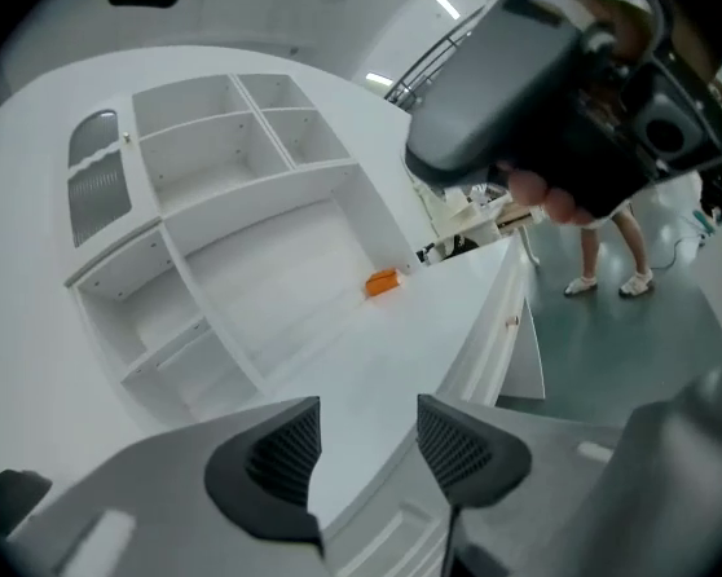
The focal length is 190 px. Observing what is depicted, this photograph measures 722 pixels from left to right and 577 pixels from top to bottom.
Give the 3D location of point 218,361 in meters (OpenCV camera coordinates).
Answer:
(-0.443, 0.220, 0.505)

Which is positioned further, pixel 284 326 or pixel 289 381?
pixel 284 326

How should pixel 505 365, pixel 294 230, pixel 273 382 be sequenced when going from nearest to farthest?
pixel 505 365 < pixel 273 382 < pixel 294 230

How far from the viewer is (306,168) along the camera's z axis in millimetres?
560

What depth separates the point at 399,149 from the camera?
1346 millimetres

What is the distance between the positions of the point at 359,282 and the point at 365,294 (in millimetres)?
59

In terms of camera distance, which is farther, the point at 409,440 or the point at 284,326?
the point at 284,326

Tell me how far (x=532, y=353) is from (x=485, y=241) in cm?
67.4

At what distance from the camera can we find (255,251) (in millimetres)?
656

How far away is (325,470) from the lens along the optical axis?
15.2 cm

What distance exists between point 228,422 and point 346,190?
34.89 inches

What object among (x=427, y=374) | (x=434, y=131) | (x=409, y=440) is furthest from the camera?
(x=427, y=374)

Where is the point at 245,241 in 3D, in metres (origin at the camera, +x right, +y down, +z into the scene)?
(-0.416, -0.173, 0.644)

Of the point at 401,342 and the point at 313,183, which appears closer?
the point at 401,342

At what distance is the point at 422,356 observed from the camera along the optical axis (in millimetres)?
251

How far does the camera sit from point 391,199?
1106 millimetres

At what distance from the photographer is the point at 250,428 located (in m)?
0.063

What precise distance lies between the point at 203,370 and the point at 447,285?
0.733 metres

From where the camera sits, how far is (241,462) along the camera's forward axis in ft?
0.145

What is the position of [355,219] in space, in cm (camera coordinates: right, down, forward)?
(-2.7, -31.4, 86.2)

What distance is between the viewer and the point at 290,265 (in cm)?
71.6

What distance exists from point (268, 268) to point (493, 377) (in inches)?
28.27

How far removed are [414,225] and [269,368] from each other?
3.577 feet
